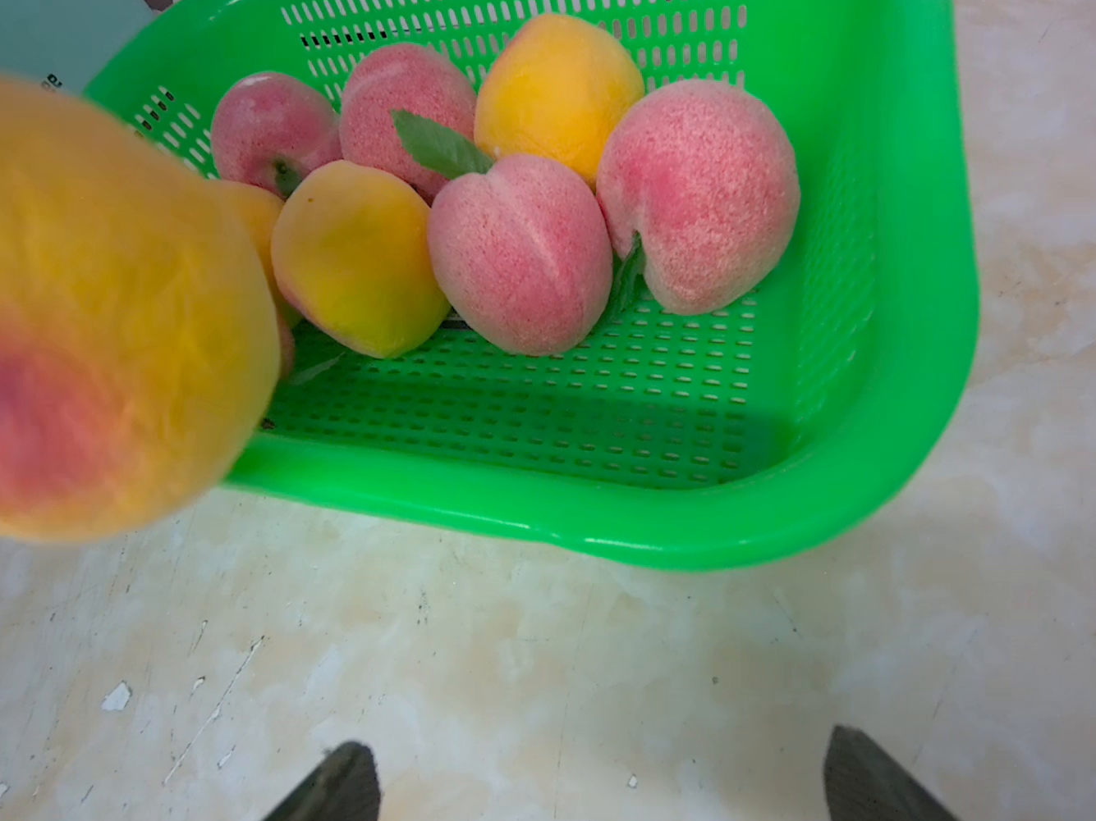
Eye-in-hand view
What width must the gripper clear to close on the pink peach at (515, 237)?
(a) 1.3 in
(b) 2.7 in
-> (b)
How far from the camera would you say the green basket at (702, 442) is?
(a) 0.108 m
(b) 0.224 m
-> (b)
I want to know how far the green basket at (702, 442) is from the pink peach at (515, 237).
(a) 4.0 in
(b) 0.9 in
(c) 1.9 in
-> (a)
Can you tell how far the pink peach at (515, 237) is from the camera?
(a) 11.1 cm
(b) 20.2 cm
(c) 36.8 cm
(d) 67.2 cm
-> (b)
